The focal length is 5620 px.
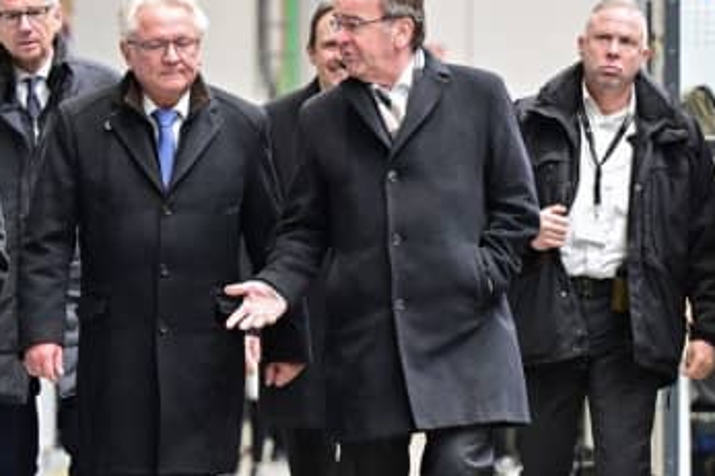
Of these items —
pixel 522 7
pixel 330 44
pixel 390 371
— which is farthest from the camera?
pixel 522 7

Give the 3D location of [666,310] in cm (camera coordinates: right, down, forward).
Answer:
(91, 21, 1654)

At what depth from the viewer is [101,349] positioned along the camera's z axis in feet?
51.4

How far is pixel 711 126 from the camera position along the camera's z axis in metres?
23.8

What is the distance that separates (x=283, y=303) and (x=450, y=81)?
0.84 m

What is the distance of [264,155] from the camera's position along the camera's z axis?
16.0 metres

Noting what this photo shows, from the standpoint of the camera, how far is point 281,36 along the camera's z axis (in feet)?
180

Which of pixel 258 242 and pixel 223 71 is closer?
pixel 258 242

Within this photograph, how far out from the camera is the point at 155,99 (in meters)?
15.9

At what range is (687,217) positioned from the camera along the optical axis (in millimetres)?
16770

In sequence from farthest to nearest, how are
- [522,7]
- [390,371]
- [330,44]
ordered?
[522,7], [330,44], [390,371]

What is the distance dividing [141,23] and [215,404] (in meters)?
1.10

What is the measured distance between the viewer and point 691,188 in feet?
55.1

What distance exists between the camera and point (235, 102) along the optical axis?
16.1 metres

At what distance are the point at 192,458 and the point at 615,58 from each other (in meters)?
2.25

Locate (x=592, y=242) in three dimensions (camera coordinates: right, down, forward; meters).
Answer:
(0.70, 0.01, 16.79)

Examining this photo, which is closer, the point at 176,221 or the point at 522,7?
the point at 176,221

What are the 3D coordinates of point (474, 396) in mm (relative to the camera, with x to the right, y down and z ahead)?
(320, 433, 15329)

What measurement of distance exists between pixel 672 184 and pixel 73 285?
3.30 meters

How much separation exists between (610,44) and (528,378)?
104 centimetres

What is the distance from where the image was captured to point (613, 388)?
54.9ft

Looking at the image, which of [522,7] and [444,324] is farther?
[522,7]

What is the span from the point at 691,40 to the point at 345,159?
882cm
